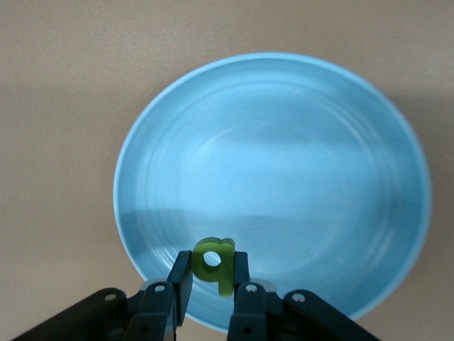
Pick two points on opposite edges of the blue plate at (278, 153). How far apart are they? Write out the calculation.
Physical span ≈ 19.0 cm
Edge pixels: (122, 148), (429, 205)
Span in pixels = √((429 - 122)² + (205 - 148)²) = 312 px
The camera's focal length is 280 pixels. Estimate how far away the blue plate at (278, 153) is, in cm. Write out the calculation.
Distance = focal length × physical span / span in pixels = 280 × 19.0 / 312 = 17.1 cm
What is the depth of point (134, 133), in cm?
16.8
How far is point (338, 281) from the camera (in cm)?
20.2
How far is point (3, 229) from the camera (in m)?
0.237
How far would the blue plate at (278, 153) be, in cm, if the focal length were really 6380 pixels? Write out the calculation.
Distance = focal length × physical span / span in pixels = 6380 × 19.0 / 312 = 388.5 cm
